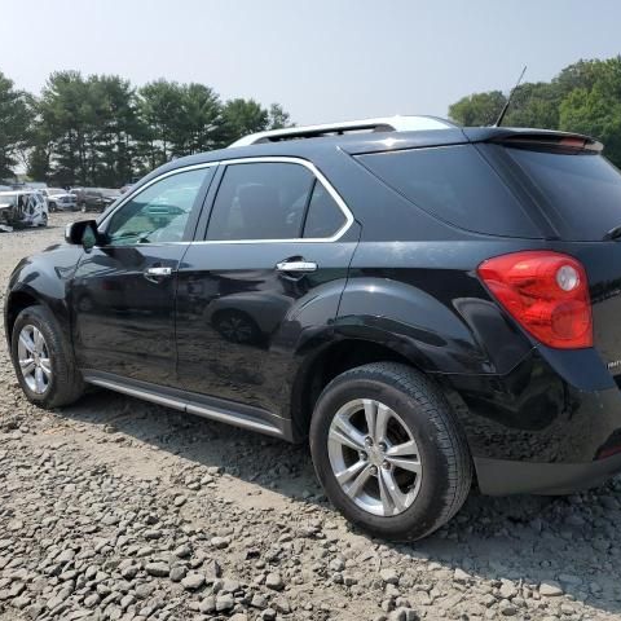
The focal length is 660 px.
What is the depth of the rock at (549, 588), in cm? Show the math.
Endpoints: (538, 588), (563, 591)
Real size: about 9.6 cm
Size in pixels = sqrt((563 - 538)^2 + (591 - 588)^2) = 25 px
Depth = focal length * real size / size in pixels = 660 * 9.6 / 25 = 253.4 cm
